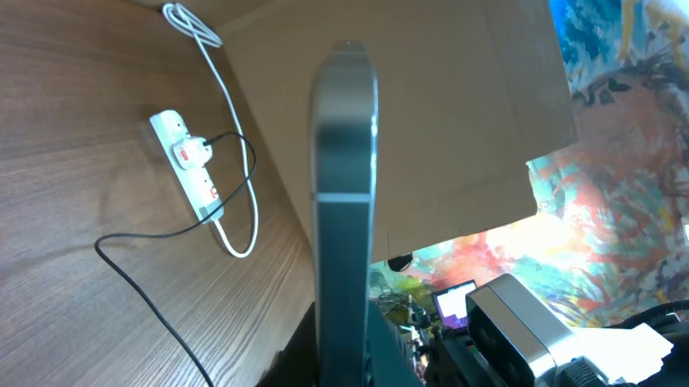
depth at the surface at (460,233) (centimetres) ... 101
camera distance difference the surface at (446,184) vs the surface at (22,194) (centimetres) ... 61
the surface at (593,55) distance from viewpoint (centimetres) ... 224
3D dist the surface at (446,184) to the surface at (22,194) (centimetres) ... 87
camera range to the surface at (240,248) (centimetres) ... 71
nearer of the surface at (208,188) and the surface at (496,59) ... surface at (208,188)
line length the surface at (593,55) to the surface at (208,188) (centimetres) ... 262
